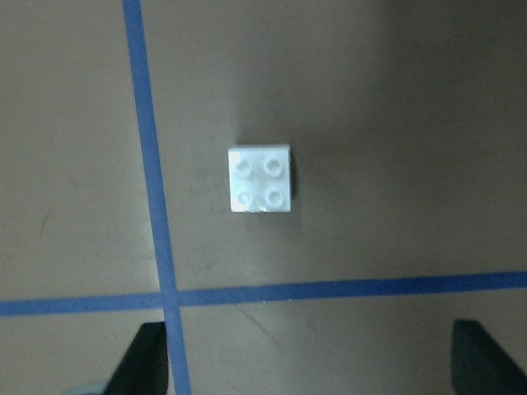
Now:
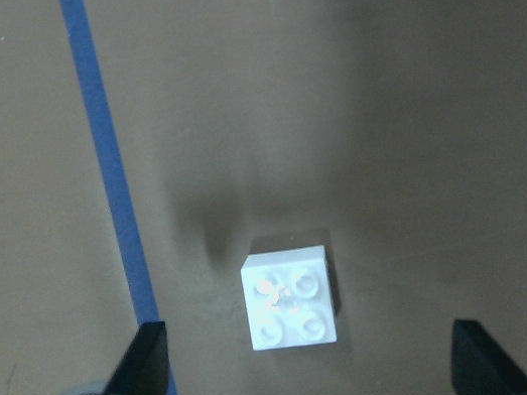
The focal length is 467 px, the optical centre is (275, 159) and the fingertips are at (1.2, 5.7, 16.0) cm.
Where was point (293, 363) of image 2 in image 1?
[258, 228]
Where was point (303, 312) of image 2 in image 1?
[269, 186]
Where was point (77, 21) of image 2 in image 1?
out of view
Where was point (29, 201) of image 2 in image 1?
[73, 83]
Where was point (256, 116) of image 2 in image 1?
[252, 40]
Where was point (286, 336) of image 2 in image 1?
[255, 201]
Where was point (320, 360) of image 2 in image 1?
[278, 230]
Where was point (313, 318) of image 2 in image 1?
[275, 192]
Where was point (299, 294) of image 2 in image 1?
[268, 173]
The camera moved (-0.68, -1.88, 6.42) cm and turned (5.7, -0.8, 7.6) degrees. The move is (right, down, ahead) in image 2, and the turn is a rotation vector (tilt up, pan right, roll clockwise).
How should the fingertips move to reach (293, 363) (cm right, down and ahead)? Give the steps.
In image 1: (258, 228)
Lens distortion: small
With the camera's turn undone = (258, 228) rotated by (-5.7, 0.8, -7.6) degrees = (277, 277)
Disparity in y = 277 - 363 = -86 px
Pixels from centre = 277 - 159 = 118 px
Depth = (focal length * move down - pixels from centre * move ahead) / disparity = (467 * (-1.88) - 118 * 6.42) / (-86) = (-877.96 - 757.56) / (-86) = -1635.52 / (-86) = 19.0 cm
Right of the camera = (x - centre x) * depth / focal length = (293 - 275) * 19.0 / 467 = 0.7 cm
Down from the camera = (y - centre y) * depth / focal length = (363 - 159) * 19.0 / 467 = 8.3 cm
From the fingertips = (right, down, depth) - fingertips = (0.7, 8.3, 19.0) - (1.2, 5.7, 16.0) = (-0.5, 2.6, 3.0) cm
Between the fingers? no
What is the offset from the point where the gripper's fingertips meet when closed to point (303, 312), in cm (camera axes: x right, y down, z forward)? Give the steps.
In image 1: (269, 186)
Lens distortion: small
With the camera's turn undone = (269, 186) rotated by (-5.7, 0.8, -7.6) degrees = (282, 233)
Disparity in y = 233 - 312 = -79 px
Pixels from centre = 233 - 159 = 74 px
Depth = (focal length * move down - pixels from centre * move ahead) / disparity = (467 * (-1.88) - 74 * 6.42) / (-79) = (-877.96 - 475.08) / (-79) = -1353.04 / (-79) = 17.1 cm
Right of the camera = (x - centre x) * depth / focal length = (303 - 275) * 17.1 / 467 = 1.0 cm
Down from the camera = (y - centre y) * depth / focal length = (312 - 159) * 17.1 / 467 = 5.6 cm
From the fingertips = (right, down, depth) - fingertips = (1.0, 5.6, 17.1) - (1.2, 5.7, 16.0) = (-0.2, -0.1, 1.1) cm
Between the fingers? maybe
